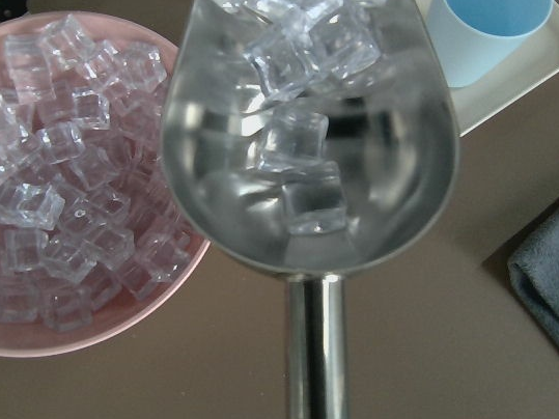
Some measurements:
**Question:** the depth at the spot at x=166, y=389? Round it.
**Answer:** Close to 32 centimeters.

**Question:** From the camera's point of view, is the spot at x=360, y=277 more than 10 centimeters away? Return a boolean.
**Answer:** True

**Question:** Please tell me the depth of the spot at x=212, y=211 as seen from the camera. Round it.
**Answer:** I'd estimate 14 centimeters.

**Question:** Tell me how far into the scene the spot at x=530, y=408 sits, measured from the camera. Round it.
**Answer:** Estimated at 33 centimeters.

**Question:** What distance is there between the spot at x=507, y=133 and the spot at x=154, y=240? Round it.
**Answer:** Best guess: 29 centimeters.

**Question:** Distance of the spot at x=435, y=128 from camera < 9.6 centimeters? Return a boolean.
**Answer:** False

